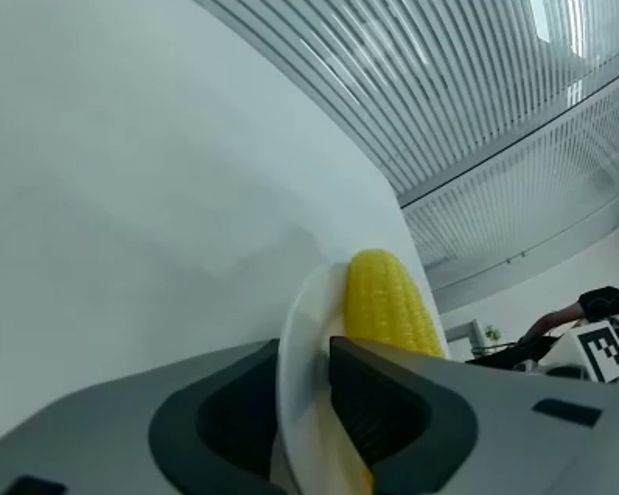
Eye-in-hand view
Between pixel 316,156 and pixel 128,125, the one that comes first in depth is pixel 128,125.
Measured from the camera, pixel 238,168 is 6.6 inches away.
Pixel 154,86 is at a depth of 5.2 inches.
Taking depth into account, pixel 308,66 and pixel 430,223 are 26.5 inches apart.
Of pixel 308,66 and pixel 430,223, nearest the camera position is pixel 308,66.
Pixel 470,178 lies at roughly 24.0 inches from the camera.
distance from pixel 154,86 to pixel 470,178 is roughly 30.6 inches
